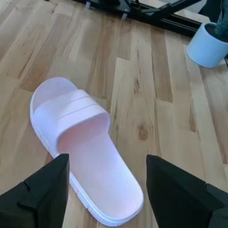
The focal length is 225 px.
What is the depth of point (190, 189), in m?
0.070
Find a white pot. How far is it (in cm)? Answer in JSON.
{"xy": [211, 41], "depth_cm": 55.1}
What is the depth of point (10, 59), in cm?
43.6
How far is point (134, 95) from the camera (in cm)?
46.3
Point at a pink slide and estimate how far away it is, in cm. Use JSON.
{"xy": [86, 148], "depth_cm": 34.4}
